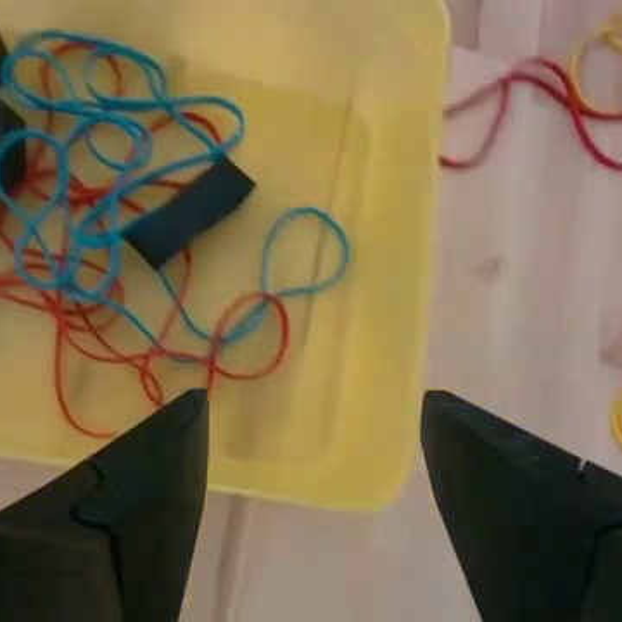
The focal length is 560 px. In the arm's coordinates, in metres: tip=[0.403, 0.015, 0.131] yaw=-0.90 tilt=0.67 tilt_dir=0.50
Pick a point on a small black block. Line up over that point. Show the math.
Small black block: pixel (185, 208)
Going straight down, the gripper lands at: (253, 456)
Error right in the picture ≈ -0.031 m
Error up in the picture ≈ 0.092 m
Picture right, in the arm's axes = (cos(yaw), sin(yaw)) = (cos(-0.90), sin(-0.90)) = (0.622, -0.783)
Picture up, in the arm's axes = (-sin(yaw), cos(yaw)) = (0.783, 0.622)
Move = error right · picture right + error up · picture up = -0.031 · (0.622, -0.783) + 0.092 · (0.783, 0.622) = (0.053, 0.081) m
New position = tip + move = (0.403, 0.015) + (0.053, 0.081) = (0.456, 0.096) m
Distance to move = √(0.053² + 0.081²) = 0.097 m
Lined up before moving (within 0.02 m)? 0.097 ≥ 0.02, so no
